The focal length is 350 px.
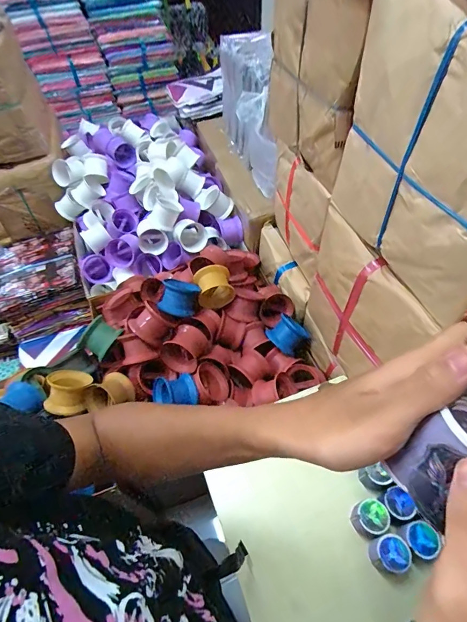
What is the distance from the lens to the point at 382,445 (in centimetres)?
18.7

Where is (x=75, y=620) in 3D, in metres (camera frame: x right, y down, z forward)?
(-0.103, 0.203, 0.230)

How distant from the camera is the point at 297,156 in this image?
866 mm

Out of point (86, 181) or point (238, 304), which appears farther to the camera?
point (86, 181)

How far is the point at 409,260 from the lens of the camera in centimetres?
55.1

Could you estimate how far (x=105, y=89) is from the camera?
7.745 feet

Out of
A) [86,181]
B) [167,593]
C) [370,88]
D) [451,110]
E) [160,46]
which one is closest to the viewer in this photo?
[167,593]

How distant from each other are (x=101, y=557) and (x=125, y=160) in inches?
63.96

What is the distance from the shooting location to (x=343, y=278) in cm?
73.9

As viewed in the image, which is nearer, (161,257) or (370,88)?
(370,88)

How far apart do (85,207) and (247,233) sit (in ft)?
2.322

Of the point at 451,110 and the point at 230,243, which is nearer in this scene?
the point at 451,110

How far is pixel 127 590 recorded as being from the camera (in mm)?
290

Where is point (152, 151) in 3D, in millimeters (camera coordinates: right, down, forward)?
(-346, -687, 1505)

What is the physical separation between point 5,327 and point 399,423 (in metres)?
1.715

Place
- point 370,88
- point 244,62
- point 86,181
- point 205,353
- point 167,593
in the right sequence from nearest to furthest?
point 167,593
point 370,88
point 205,353
point 244,62
point 86,181

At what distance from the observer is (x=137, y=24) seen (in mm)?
2140

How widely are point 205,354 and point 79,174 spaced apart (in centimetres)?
105.3

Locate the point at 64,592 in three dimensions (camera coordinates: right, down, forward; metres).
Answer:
(-0.114, 0.191, 0.238)

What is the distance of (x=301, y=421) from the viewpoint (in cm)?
21.8

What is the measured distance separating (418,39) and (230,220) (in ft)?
3.156

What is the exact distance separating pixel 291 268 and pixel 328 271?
13.76 inches

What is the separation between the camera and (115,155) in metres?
1.581
